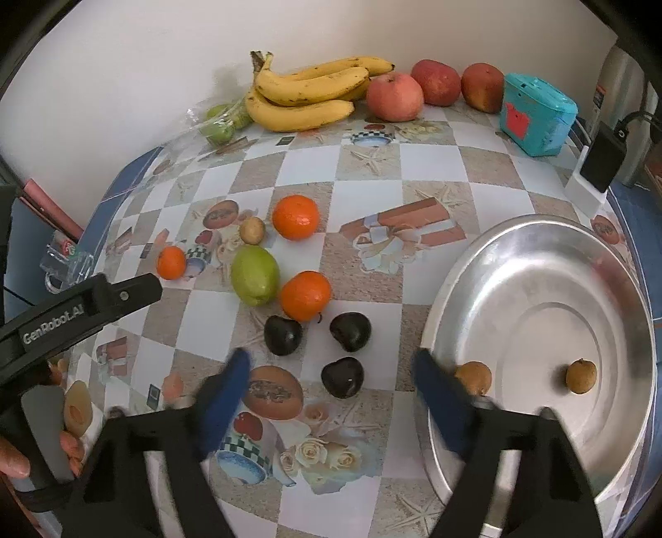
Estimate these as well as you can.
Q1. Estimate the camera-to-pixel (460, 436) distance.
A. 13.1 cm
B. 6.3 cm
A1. B.

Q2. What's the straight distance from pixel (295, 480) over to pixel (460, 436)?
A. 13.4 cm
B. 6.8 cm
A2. A.

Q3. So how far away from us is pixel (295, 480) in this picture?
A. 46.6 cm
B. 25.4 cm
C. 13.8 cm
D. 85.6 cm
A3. C.

